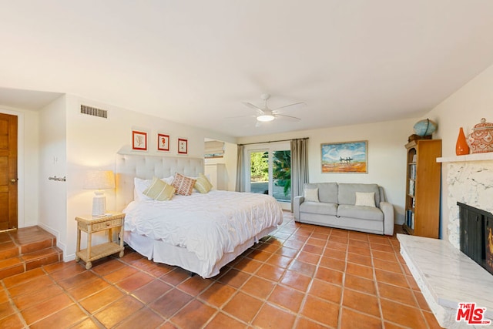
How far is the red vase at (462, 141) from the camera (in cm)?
220.3
